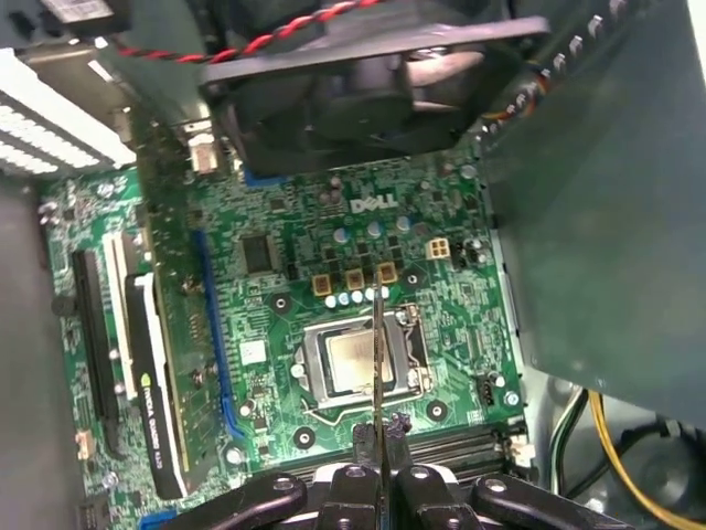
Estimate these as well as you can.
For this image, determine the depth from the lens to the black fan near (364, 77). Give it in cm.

13.4cm

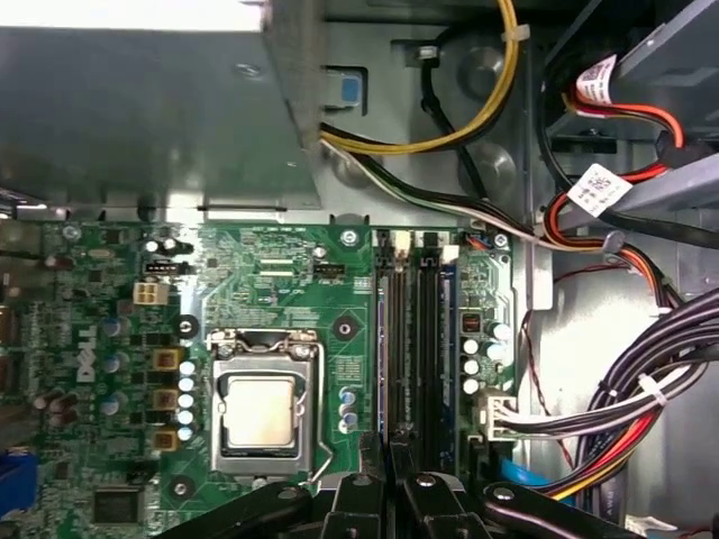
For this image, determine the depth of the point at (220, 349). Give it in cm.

20.8cm

